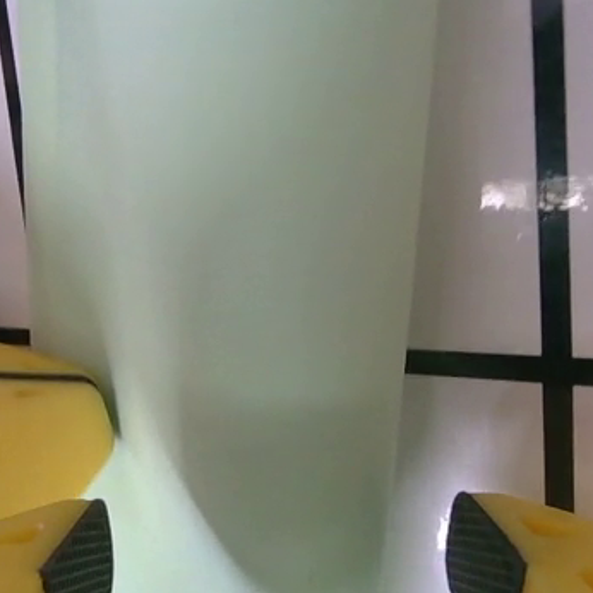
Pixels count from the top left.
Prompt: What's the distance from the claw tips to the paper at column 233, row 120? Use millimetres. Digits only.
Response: 64

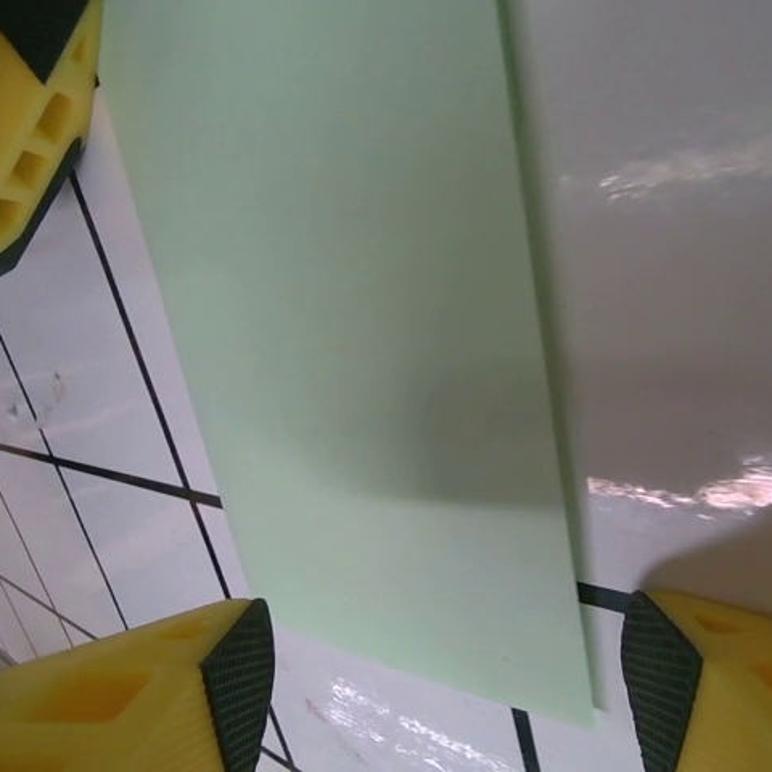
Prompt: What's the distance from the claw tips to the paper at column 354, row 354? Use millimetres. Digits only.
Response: 47

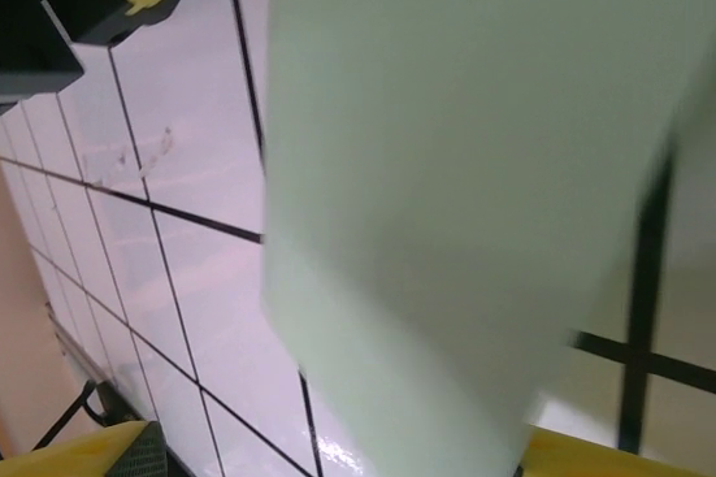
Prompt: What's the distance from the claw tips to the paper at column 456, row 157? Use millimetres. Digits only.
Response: 60

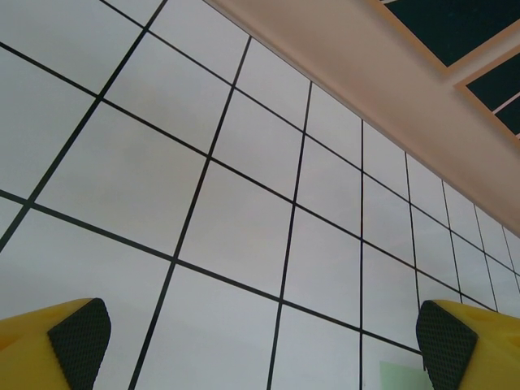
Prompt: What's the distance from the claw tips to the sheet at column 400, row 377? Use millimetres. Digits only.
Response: 304

